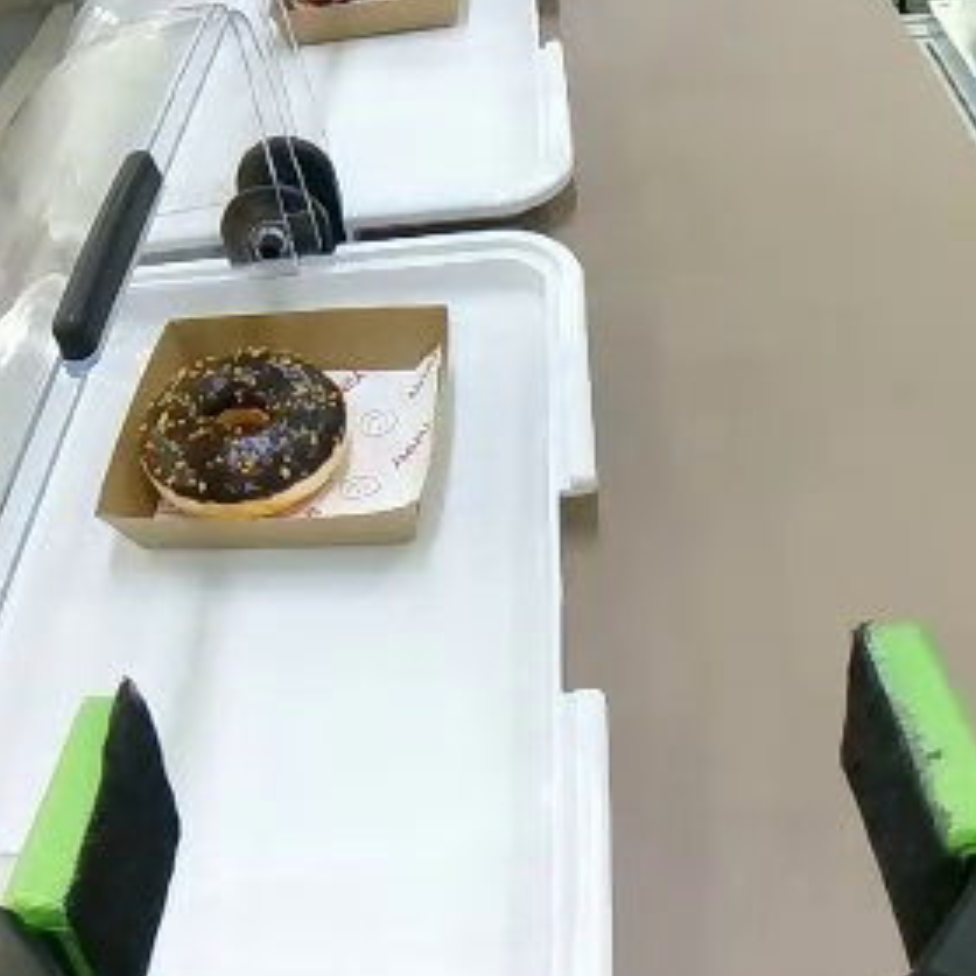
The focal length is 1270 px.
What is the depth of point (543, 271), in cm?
61.8
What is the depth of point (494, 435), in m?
0.56
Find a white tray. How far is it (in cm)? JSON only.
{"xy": [383, 928], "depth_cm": 38.9}
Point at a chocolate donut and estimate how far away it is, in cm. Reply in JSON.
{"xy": [243, 439], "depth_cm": 55.2}
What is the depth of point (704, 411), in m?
0.56
